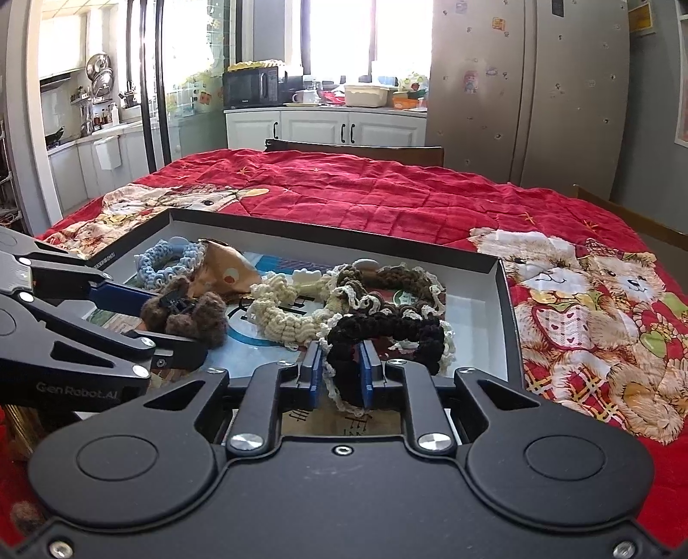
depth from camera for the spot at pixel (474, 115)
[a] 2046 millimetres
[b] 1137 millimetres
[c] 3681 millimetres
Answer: b
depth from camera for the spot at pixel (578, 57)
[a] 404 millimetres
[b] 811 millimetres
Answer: b
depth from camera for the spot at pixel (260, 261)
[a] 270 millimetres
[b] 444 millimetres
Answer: a
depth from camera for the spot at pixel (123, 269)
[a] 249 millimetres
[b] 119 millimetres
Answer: a
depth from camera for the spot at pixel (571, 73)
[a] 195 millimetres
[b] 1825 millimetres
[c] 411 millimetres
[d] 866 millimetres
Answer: d
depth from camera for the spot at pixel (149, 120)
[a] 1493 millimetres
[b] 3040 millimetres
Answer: a
